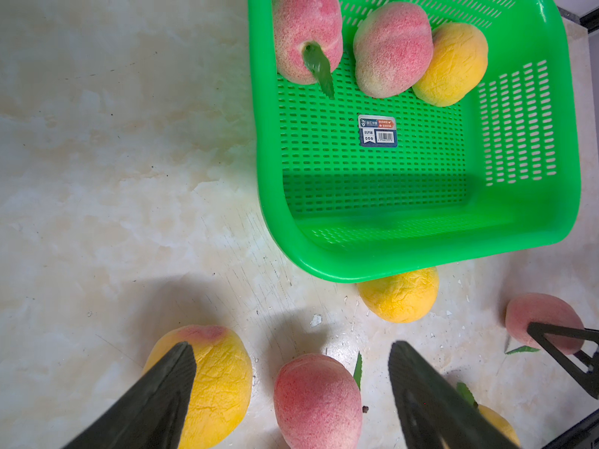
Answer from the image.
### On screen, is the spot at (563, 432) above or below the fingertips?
In the frame, the spot at (563, 432) is below the fingertips.

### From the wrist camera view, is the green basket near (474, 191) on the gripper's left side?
Nope

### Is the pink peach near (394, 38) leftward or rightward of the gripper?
Relative to my fingers, the pink peach near (394, 38) is on my right.

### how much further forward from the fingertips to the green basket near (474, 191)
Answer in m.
The gripper's remaining advance to be level with the green basket near (474, 191) is 0.263 metres.

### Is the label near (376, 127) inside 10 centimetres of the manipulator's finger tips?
Nope

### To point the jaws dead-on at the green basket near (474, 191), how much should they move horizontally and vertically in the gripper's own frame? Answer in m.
The alignment correction needed for the green basket near (474, 191) in the gripper's own frame is 0.258 metres right and 0.039 metres down.

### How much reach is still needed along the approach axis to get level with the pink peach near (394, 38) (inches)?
Moving straight along its axis, the tool tip reaches the level of the pink peach near (394, 38) after 8.1 inches.

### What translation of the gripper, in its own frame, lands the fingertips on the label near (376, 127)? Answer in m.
In the gripper's frame, the offset from the fingertips to the label near (376, 127) is 0.102 metres right, 0.044 metres up and 0.238 metres forward.

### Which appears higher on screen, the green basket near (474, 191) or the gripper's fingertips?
In the 2D image, the green basket near (474, 191) appears higher than the gripper's fingertips.

